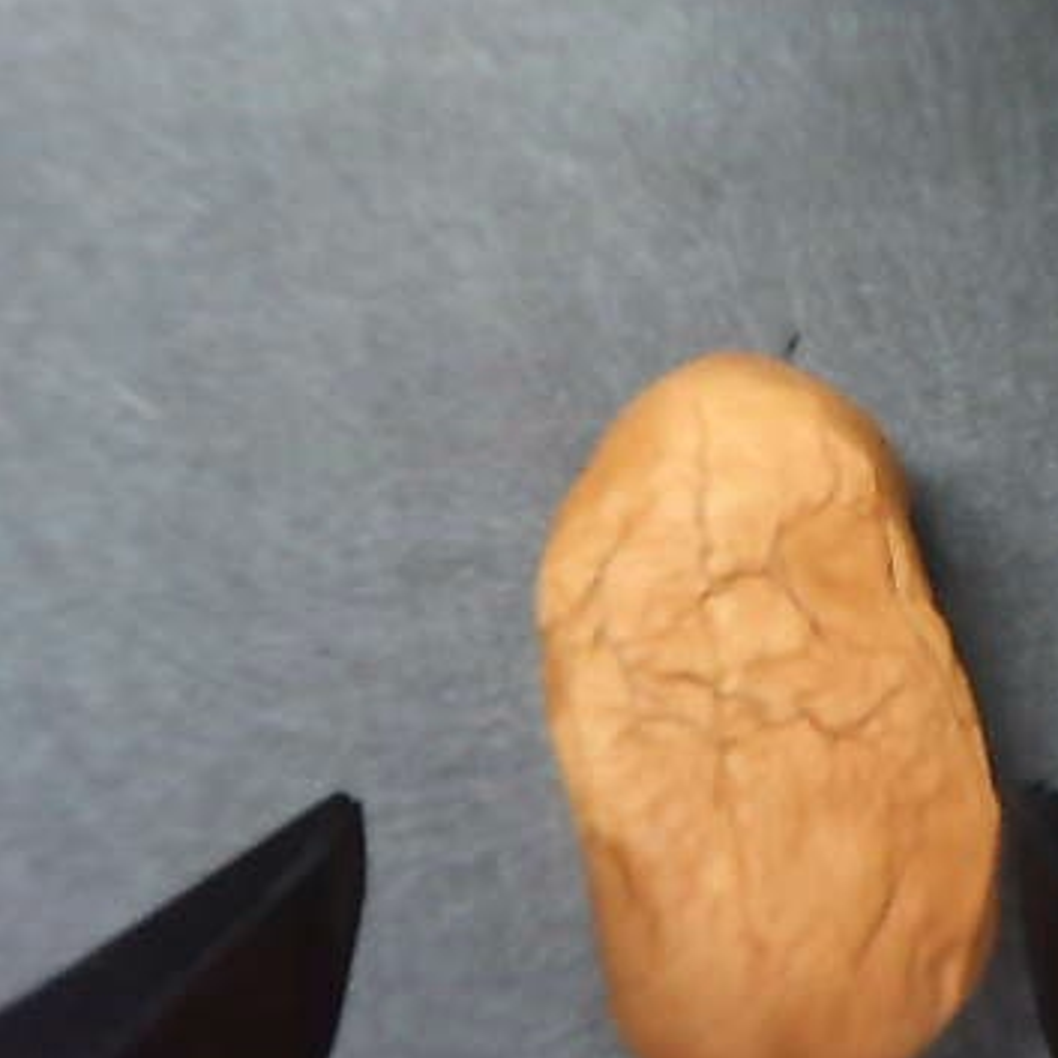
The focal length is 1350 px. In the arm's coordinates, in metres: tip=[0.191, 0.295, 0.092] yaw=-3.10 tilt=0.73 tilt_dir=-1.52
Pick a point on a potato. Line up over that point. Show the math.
Potato: pixel (762, 711)
Where the gripper would land: (696, 861)
Offset right in the image ≈ 0.007 m
Offset up in the image ≈ 0.016 m
Image right, in the arm's axes = (cos(yaw), sin(yaw)) = (cos(-3.10), sin(-3.10)) = (-0.999, -0.042)
Image up, in the arm's axes = (-sin(yaw), cos(yaw)) = (0.042, -0.999)
Move = offset right * image right + offset up * image up = 0.007 * (-0.999, -0.042) + 0.016 * (0.042, -0.999) = (-0.006, -0.016) m
New position = tip + move = (0.191, 0.295) + (-0.006, -0.016) = (0.185, 0.279) m
Length of the move = sqrt((-0.006)^2 + (-0.016)^2) = 0.017 m
Lined up to begin with (within 0.02 m)? 0.017 < 0.02, so yes
